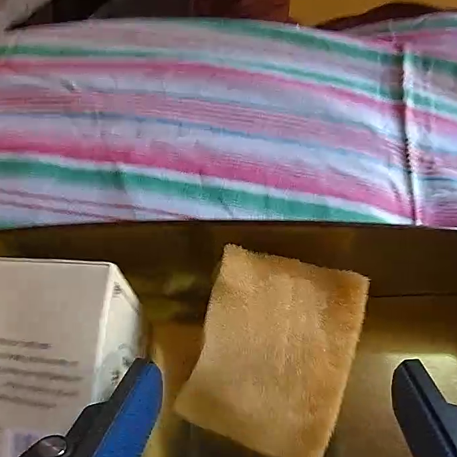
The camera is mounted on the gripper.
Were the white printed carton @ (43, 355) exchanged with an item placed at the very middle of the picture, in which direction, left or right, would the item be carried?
left
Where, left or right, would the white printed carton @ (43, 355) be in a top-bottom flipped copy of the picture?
left
